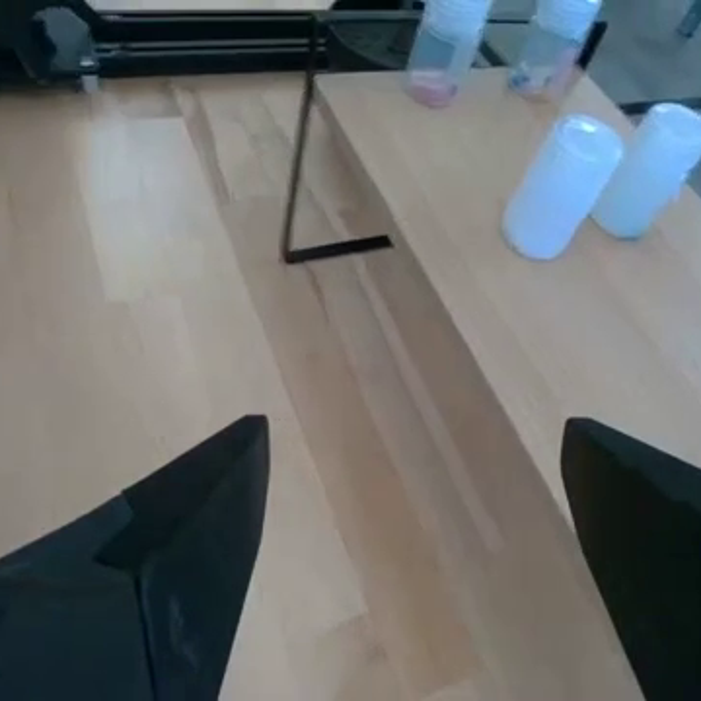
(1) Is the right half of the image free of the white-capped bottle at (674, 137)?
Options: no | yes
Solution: no
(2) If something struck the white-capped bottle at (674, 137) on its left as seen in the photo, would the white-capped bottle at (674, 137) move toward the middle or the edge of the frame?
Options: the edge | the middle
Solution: the edge
